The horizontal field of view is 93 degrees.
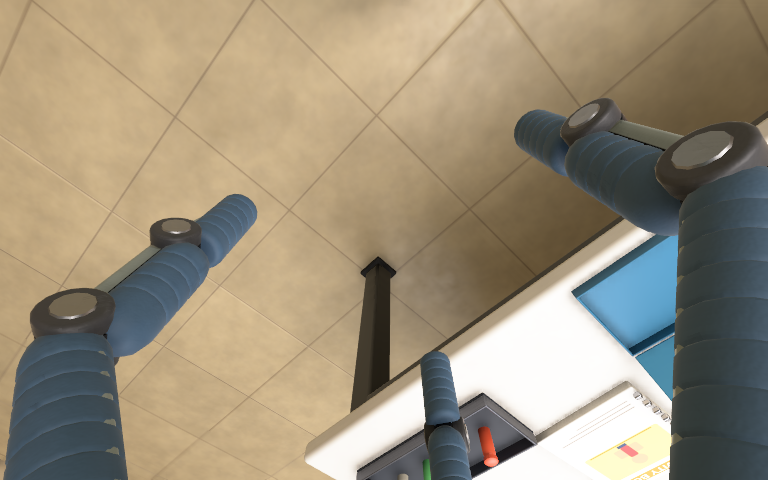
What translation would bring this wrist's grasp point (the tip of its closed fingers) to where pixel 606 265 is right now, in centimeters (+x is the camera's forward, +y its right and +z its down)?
(35.5, 30.8, 3.3)

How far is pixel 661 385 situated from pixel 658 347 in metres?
0.05

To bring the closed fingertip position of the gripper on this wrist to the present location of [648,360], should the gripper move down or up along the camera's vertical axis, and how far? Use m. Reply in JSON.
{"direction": "down", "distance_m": 0.181}

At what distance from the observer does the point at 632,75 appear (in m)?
1.08

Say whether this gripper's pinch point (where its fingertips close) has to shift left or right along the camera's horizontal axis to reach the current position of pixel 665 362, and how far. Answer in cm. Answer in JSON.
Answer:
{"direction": "right", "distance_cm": 41.2}

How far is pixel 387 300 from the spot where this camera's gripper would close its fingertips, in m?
1.07

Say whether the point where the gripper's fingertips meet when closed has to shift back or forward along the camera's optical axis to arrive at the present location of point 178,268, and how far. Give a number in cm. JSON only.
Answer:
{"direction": "back", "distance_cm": 6.1}

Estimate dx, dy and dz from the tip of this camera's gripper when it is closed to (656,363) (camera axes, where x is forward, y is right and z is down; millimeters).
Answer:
(387, 403, 183)

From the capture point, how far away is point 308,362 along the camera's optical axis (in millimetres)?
1633

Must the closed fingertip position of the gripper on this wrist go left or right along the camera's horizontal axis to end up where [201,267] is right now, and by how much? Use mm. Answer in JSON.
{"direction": "left", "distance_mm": 64}

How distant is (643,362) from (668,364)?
3.1cm

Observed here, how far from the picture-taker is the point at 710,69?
106.6 cm

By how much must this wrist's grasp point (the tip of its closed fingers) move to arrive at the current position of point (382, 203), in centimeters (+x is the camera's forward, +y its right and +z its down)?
(111.1, -1.3, -13.0)

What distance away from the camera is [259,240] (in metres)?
1.35

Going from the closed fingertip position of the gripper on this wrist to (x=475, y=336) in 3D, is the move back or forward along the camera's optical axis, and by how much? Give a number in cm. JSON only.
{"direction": "forward", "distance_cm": 43.6}

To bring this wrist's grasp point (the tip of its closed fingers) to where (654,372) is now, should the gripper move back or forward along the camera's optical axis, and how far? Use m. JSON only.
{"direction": "forward", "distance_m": 0.385}

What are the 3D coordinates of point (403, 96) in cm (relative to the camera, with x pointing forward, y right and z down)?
(111.7, 5.9, -43.6)

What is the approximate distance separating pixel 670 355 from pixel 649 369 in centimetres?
3.6

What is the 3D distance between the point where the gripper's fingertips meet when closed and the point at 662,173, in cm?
11.0

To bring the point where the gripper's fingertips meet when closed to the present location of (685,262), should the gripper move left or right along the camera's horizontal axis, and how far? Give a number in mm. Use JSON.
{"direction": "right", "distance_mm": 38}
